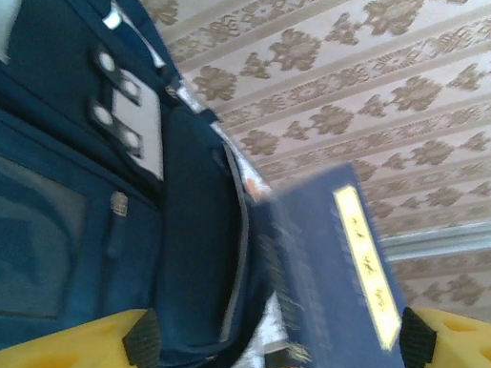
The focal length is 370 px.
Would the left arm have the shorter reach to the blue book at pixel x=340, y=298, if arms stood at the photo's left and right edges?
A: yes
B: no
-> B
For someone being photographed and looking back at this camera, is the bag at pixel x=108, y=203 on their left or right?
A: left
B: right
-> B
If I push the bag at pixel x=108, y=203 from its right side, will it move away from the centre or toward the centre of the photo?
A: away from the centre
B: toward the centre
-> A
